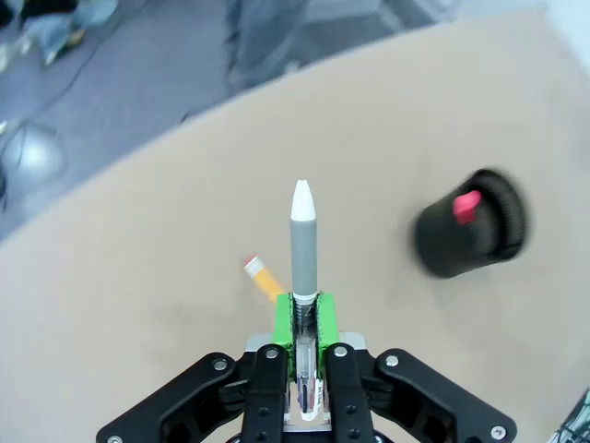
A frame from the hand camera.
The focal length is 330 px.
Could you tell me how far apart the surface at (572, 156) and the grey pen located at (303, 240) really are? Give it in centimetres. 52.0 cm
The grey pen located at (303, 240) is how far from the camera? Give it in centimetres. 12.3 cm
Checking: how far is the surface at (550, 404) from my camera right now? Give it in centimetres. 29.0 cm
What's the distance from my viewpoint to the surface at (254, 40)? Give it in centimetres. 107.7 cm
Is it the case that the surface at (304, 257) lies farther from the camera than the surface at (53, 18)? No
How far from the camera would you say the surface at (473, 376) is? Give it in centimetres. 29.7 cm
